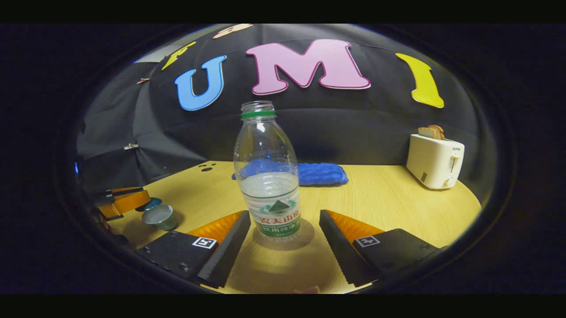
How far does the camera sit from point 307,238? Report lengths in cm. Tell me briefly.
Depth: 19.6 cm.
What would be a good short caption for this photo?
A gripper's fisheye view of a tabletop with several objects in front of a dark backdrop.
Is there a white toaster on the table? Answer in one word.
Yes
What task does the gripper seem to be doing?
It seems to be reaching to grasp the clear plastic bottle.
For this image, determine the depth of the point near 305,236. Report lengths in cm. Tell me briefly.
It's about 20.0 cm away.
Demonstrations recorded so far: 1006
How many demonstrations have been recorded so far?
1006 demonstrations
